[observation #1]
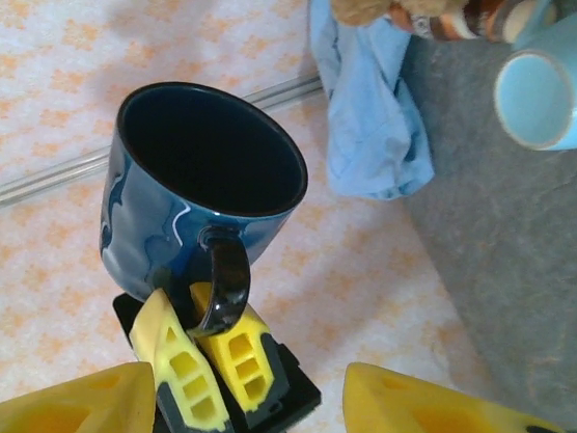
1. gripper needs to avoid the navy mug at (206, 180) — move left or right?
right
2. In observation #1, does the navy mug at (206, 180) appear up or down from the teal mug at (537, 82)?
down
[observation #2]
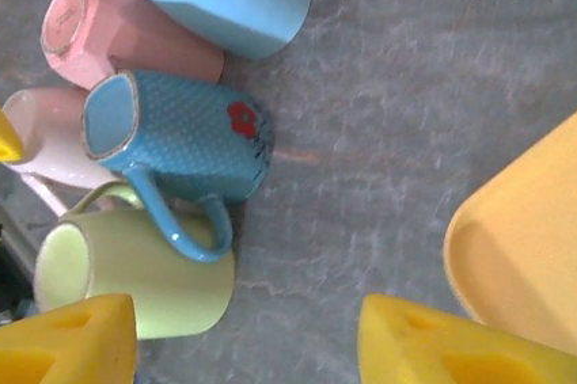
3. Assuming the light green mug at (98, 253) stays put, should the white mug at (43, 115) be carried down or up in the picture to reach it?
down
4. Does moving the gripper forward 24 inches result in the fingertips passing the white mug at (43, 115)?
yes
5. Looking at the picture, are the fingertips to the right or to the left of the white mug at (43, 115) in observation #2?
right
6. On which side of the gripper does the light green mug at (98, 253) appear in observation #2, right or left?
left
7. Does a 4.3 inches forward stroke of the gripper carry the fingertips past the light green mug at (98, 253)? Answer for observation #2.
no
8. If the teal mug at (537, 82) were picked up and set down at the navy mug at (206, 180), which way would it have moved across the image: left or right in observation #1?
left
